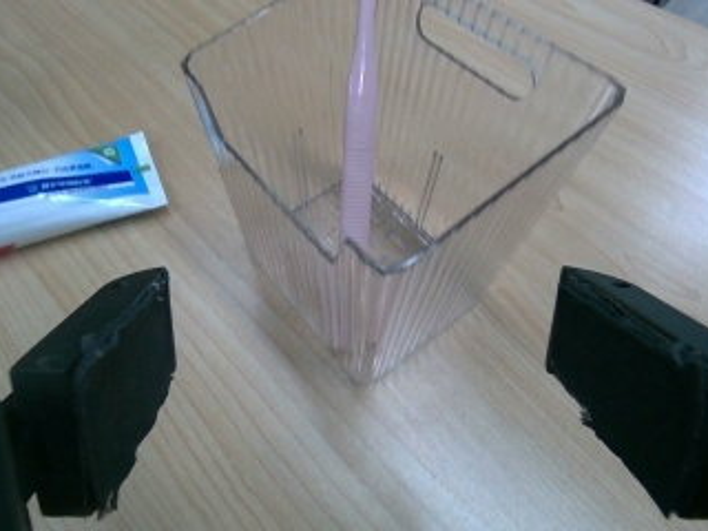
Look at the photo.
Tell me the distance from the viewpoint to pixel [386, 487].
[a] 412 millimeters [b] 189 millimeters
b
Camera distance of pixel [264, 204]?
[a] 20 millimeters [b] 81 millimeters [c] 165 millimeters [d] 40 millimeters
c
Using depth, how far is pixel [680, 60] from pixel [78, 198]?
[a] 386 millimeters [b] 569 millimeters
a
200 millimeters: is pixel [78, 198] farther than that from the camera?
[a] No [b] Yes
b
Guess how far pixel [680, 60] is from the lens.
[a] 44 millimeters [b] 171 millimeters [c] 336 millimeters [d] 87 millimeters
c
